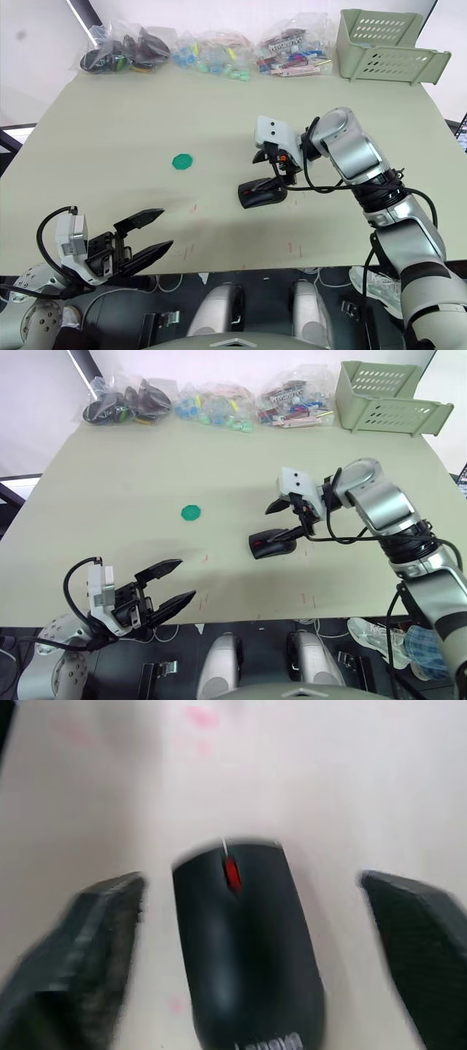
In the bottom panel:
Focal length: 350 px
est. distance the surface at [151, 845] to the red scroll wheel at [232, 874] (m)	0.06
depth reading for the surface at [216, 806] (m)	0.20
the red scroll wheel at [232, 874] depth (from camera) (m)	0.16
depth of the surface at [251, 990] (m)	0.14
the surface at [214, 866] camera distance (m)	0.16
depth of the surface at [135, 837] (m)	0.19
